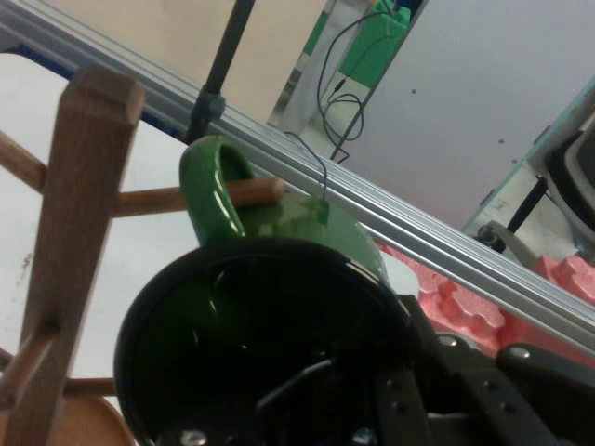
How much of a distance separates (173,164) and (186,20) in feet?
1.042

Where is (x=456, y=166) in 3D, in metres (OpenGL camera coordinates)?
(0.295, 0.104, -1.050)

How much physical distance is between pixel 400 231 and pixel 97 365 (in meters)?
0.572

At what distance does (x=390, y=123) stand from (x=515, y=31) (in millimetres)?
252

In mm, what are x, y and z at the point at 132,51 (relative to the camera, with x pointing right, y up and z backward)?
(-261, 270, -891)

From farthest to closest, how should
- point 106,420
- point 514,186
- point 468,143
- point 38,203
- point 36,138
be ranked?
1. point 514,186
2. point 468,143
3. point 36,138
4. point 38,203
5. point 106,420

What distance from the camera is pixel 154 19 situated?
88.9 cm

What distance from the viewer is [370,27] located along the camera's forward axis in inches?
97.97

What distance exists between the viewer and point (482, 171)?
3.434 feet

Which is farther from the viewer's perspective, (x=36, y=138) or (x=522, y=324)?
(x=522, y=324)

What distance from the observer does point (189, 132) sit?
797mm

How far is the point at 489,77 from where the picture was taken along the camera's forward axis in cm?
95.0

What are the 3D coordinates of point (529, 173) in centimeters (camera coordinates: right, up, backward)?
(110.0, 23.5, -269.6)

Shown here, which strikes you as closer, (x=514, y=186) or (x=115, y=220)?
(x=115, y=220)

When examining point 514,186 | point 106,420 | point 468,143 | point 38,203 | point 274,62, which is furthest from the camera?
point 514,186

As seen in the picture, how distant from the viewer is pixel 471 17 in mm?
905

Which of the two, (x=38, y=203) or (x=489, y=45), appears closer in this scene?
(x=38, y=203)

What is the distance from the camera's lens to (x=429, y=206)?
1103 millimetres

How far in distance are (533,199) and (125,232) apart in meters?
1.539

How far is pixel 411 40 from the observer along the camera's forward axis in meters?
0.952

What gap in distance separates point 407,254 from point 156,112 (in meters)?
0.467

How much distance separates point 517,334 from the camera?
110.5cm

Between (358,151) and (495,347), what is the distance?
479 millimetres
